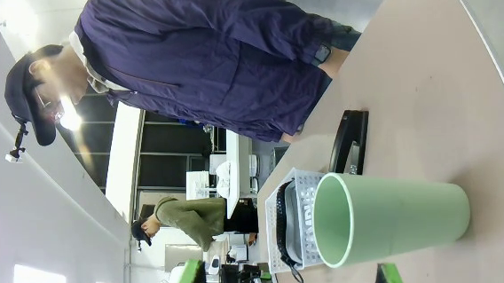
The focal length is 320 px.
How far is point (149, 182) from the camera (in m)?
5.207
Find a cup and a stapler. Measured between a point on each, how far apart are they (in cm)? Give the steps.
Cup: at (389, 217), depth ~ 25.7 cm
Stapler: at (350, 141), depth ~ 51.8 cm
Difference in the image plane ~ 9.3 cm
Depth difference = 51.8 - 25.7 = 26.1 cm
Distance = sqrt(difference in the image plane**2 + depth difference**2) = sqrt(9.3**2 + 26.1**2) = 27.7 cm
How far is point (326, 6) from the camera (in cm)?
247.6
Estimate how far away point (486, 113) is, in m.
0.276
